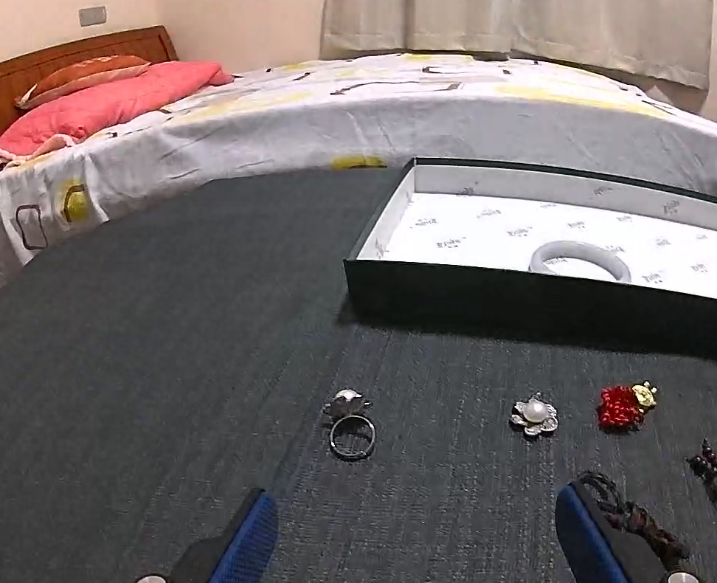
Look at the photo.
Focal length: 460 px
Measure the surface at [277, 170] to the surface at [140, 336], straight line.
0.420 m
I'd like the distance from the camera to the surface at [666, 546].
0.109 m
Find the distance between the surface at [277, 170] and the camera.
0.640 m
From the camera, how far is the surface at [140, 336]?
0.273 m
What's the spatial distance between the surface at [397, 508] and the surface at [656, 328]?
0.168 m
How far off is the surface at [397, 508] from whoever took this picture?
0.152 m
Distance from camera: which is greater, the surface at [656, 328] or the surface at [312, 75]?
the surface at [312, 75]
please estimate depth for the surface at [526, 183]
0.386 m
